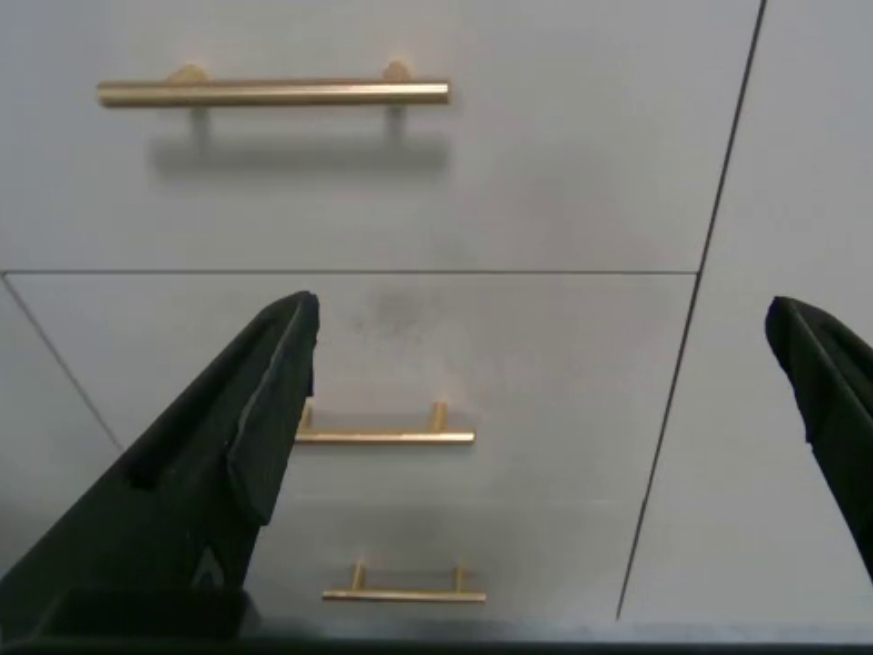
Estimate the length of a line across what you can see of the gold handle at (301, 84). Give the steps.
Real size ≈ 15.4 cm
Edge pixels: (97, 87), (448, 83)
Apparent size = √((448 - 97)² + (87 - 83)²) = 351 px
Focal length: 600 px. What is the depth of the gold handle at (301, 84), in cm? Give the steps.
Depth = focal length × real size / apparent size = 600 × 15.4 / 351 = 26.3 cm
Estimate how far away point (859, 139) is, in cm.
32.1
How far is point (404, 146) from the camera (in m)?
0.31
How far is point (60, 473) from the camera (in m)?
0.50
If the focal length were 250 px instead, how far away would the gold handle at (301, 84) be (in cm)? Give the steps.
Depth = focal length × real size / apparent size = 250 × 15.4 / 351 = 11.0 cm
